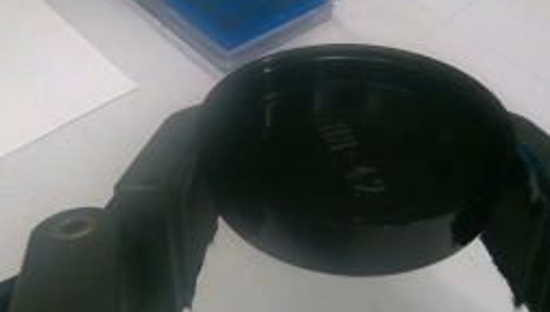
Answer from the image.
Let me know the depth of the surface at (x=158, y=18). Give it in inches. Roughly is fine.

Approximately 10 inches

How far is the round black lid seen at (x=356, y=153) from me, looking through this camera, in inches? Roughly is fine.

Approximately 4 inches

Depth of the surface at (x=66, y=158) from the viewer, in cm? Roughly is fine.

Approximately 20 centimetres

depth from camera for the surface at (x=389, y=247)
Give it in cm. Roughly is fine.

Approximately 8 centimetres

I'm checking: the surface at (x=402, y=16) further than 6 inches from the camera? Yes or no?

Yes

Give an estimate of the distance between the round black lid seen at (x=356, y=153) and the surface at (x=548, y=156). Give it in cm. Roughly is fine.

Approximately 4 centimetres

